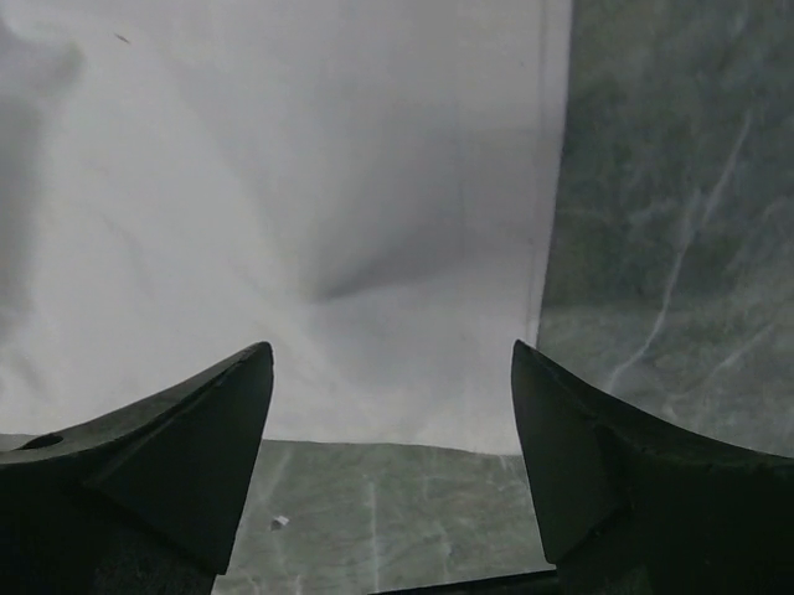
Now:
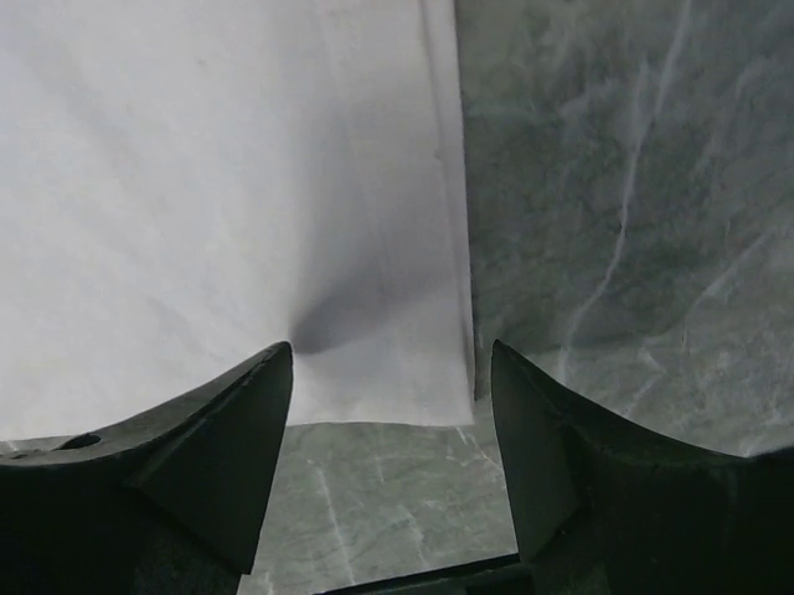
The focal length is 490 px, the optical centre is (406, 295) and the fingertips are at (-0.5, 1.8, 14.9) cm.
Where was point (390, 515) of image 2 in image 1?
[425, 529]
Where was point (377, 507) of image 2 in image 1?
[415, 521]
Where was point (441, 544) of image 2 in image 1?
[465, 559]
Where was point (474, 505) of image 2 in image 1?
[502, 525]
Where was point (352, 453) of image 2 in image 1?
[405, 471]
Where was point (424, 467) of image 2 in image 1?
[465, 489]
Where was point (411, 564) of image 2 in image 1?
[433, 576]
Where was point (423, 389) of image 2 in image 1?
[480, 422]
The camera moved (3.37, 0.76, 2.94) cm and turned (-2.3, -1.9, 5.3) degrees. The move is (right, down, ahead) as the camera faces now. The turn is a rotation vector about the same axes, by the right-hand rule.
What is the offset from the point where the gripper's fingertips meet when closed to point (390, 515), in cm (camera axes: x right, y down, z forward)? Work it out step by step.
Same point in image 1: (425, 529)
Lens distortion: small
Without the rotation = (425, 529) rotated by (2.3, 1.9, -5.3) degrees = (461, 502)
Shift in x = 461 - 390 = 71 px
Pixels from centre = 461 - 406 = 55 px
Depth = (focal length * move right - pixels from centre * move ahead) / shift = (490 * 3.37 - 55 * 2.94) / 71 = (1651.3 - 161.7) / 71 = 1489.6 / 71 = 21.0 cm
Right of the camera = (x - centre x) * depth / focal length = (390 - 406) * 21.0 / 490 = -0.7 cm
Down from the camera = (y - centre y) * depth / focal length = (515 - 295) * 21.0 / 490 = 9.4 cm
Offset = (right, down, depth) - fingertips = (-0.7, 9.4, 21.0) - (-0.5, 1.8, 14.9) = (-0.2, 7.6, 6.1) cm
Between the fingers? no
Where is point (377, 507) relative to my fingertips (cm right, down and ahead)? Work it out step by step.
Same point in image 1: (415, 521)
Lens distortion: small
Without the rotation = (415, 521) rotated by (2.3, 1.9, -5.3) degrees = (451, 495)
Shift in x = 451 - 377 = 74 px
Pixels from centre = 451 - 406 = 45 px
Depth = (focal length * move right - pixels from centre * move ahead) / shift = (490 * 3.37 - 45 * 2.94) / 74 = (1651.3 - 132.3) / 74 = 1519 / 74 = 20.5 cm
Right of the camera = (x - centre x) * depth / focal length = (377 - 406) * 20.5 / 490 = -1.2 cm
Down from the camera = (y - centre y) * depth / focal length = (507 - 295) * 20.5 / 490 = 8.9 cm
Offset = (right, down, depth) - fingertips = (-1.2, 8.9, 20.5) - (-0.5, 1.8, 14.9) = (-0.7, 7.1, 5.6) cm
Between the fingers? no
